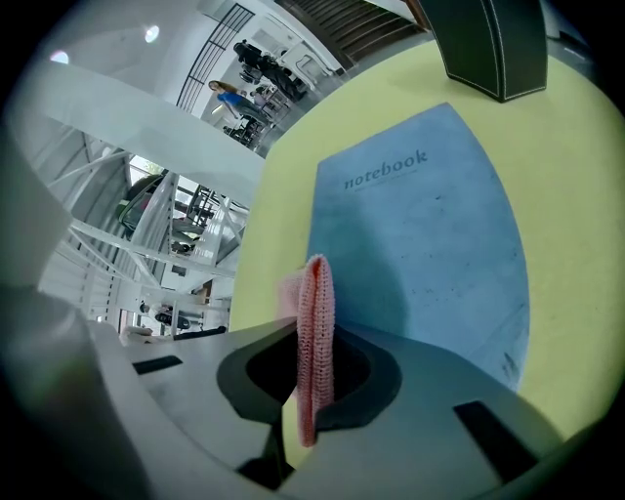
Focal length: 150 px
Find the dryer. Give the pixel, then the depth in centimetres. I can't spot any dryer.
